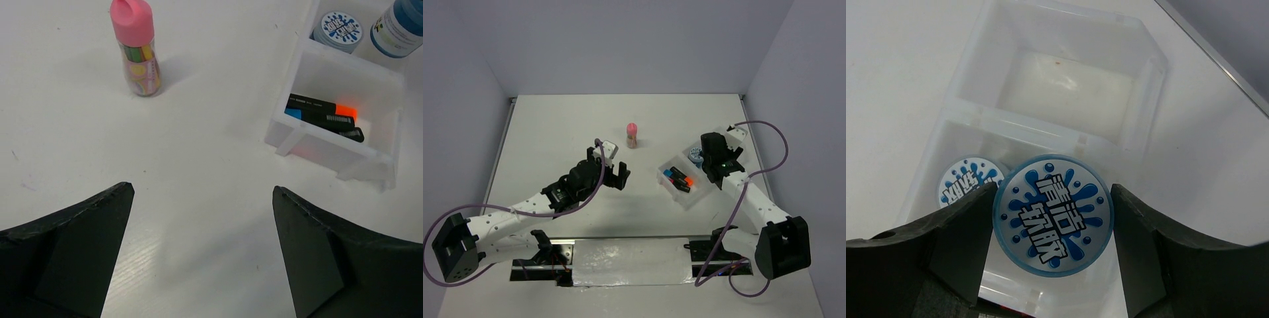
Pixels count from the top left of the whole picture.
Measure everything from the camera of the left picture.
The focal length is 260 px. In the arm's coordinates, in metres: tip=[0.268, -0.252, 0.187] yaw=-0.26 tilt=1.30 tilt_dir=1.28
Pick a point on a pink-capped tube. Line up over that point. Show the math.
Pink-capped tube: at (136, 54)
Where the gripper would land: (188, 233)
Gap right in the image ≈ -0.070 m
Gap up in the image ≈ 0.182 m
Image right, in the arm's axes = (cos(yaw), sin(yaw)) = (cos(-0.26), sin(-0.26)) = (0.966, -0.257)
Image up, in the arm's axes = (-sin(yaw), cos(yaw)) = (0.257, 0.966)
Move = gap right * image right + gap up * image up = -0.070 * (0.966, -0.257) + 0.182 * (0.257, 0.966) = (-0.021, 0.194) m
Goal = tip + move = (0.268, -0.252) + (-0.021, 0.194) = (0.247, -0.058) m
Length of the move = sqrt((-0.021)^2 + 0.194^2) = 0.195 m
Lined up before moving (within 0.02 m)? 0.195 >= 0.02, so no
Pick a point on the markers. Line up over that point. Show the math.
Markers: at (326, 116)
Where the gripper would land: (188, 233)
Gap right in the image ≈ 0.182 m
Gap up in the image ≈ 0.158 m
Image right, in the arm's axes = (cos(yaw), sin(yaw)) = (cos(-0.26), sin(-0.26)) = (0.966, -0.257)
Image up, in the arm's axes = (-sin(yaw), cos(yaw)) = (0.257, 0.966)
Move = gap right * image right + gap up * image up = 0.182 * (0.966, -0.257) + 0.158 * (0.257, 0.966) = (0.216, 0.106) m
Goal = tip + move = (0.268, -0.252) + (0.216, 0.106) = (0.484, -0.146) m
Length of the move = sqrt(0.216^2 + 0.106^2) = 0.241 m
Lined up before moving (within 0.02 m)? 0.241 >= 0.02, so no
